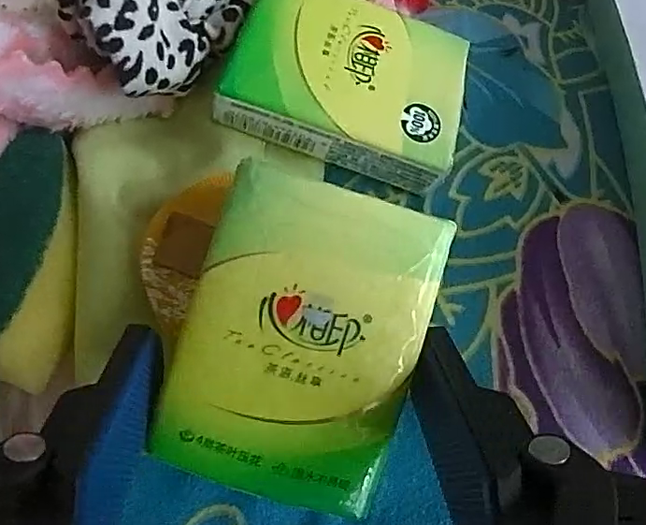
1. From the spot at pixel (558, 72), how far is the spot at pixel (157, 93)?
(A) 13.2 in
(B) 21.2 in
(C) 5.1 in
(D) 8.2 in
C
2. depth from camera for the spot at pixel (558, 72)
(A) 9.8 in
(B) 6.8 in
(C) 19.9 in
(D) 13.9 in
B
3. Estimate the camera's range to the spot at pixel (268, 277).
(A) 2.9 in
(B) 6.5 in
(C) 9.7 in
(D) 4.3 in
D
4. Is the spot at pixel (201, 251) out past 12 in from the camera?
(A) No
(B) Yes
A
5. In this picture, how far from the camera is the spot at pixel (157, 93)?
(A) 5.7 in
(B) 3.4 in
A
